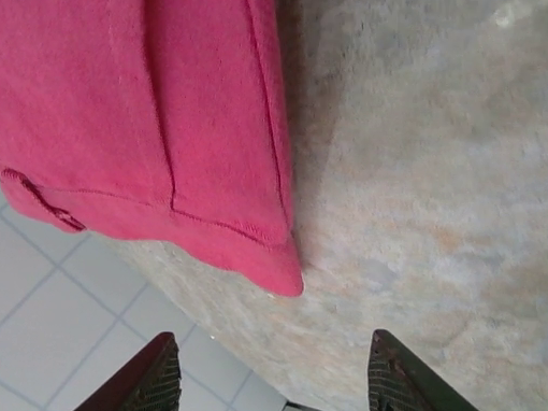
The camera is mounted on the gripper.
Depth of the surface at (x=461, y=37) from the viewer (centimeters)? About 7.7 centimeters.
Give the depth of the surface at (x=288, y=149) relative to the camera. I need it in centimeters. About 10.4 centimeters.
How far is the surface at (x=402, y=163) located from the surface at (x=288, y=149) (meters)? About 0.029 meters.
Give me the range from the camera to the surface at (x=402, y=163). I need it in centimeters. About 10.6 centimeters.
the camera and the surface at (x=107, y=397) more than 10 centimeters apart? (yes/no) No.
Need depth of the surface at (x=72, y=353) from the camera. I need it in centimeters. About 35.7 centimeters.
